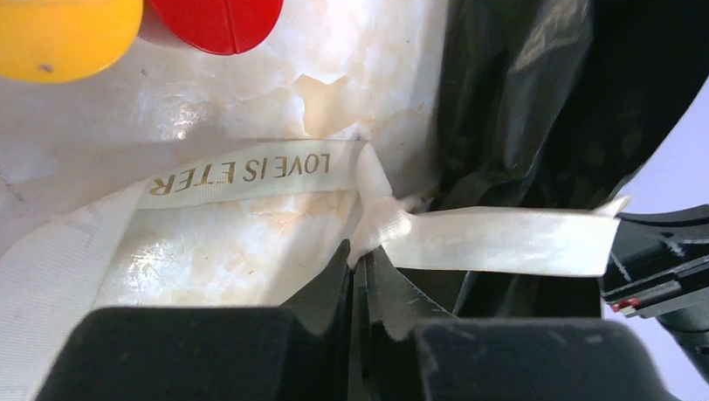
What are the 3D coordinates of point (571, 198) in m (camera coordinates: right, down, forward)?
(0.120, -0.001, 0.205)

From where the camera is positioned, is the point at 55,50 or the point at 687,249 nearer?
the point at 55,50

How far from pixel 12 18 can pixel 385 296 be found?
0.090 m

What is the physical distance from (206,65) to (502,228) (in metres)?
0.128

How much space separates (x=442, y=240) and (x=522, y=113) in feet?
0.299

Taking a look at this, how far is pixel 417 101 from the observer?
0.735 feet

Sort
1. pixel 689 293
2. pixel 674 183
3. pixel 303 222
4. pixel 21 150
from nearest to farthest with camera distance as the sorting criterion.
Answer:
1. pixel 21 150
2. pixel 303 222
3. pixel 689 293
4. pixel 674 183

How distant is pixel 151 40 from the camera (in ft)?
0.358

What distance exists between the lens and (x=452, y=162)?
24.5cm

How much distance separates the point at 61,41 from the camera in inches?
2.92

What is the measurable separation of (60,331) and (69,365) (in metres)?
0.110

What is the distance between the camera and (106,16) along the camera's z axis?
78 mm

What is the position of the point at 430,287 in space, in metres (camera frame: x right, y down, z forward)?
(0.039, 0.044, 0.190)

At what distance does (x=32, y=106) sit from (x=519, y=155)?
20.1 cm

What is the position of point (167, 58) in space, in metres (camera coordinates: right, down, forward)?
(-0.059, -0.044, 0.118)

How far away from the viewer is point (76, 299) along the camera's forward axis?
118 mm

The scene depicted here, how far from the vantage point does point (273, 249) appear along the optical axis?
0.177 meters

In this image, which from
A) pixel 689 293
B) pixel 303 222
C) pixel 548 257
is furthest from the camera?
pixel 689 293

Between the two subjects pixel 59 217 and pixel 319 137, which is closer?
pixel 59 217

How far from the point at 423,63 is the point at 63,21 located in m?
0.179

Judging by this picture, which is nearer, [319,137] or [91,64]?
[91,64]

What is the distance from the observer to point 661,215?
0.988 feet

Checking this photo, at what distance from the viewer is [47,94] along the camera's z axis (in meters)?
0.100
